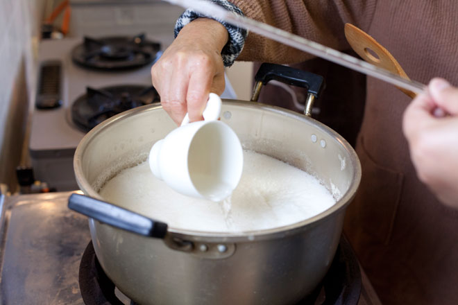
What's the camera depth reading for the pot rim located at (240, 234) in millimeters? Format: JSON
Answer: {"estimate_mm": 736}
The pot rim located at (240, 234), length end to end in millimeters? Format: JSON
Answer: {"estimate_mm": 336}
